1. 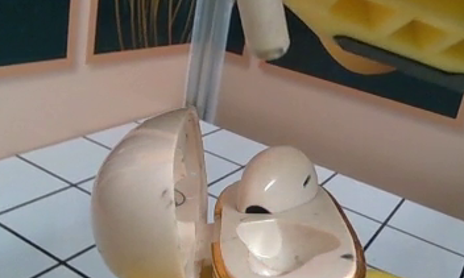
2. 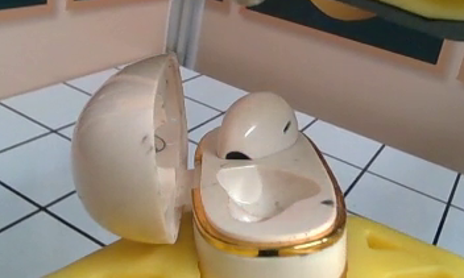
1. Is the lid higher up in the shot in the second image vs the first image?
Yes
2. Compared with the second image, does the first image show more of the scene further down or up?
Up
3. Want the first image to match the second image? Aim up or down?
Down
